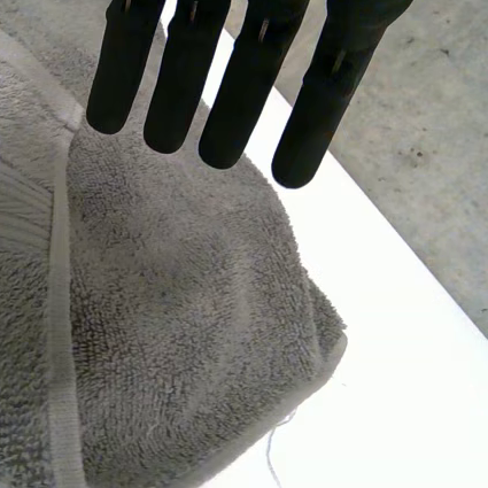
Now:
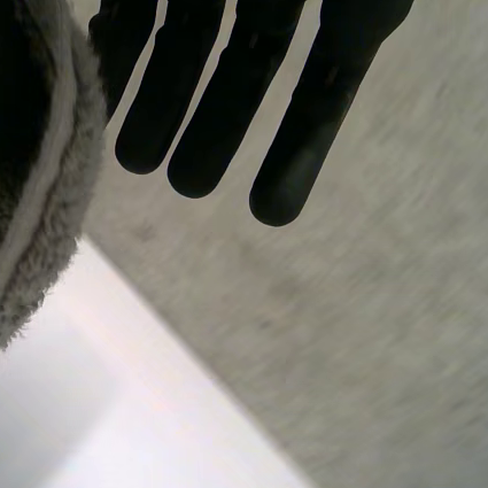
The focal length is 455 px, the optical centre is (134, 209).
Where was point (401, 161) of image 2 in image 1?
out of view
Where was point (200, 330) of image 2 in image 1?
[475, 277]
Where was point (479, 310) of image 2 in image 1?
out of view
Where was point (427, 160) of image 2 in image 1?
out of view
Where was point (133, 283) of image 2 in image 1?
[389, 214]
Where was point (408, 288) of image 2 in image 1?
out of view
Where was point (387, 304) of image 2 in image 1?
out of view
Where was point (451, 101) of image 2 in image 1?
out of view
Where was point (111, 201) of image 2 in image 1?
[375, 119]
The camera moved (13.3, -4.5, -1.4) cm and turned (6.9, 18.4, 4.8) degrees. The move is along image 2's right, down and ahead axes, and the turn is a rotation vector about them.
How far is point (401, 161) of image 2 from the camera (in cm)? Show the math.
Same point in image 1: out of view, so can't triangulate
Estimated depth ≈ 48.8 cm
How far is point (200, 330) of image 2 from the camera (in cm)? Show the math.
Same point in image 1: (475, 277)
Lens distortion: too large to triangulate
Estimated depth ≈ 62.9 cm
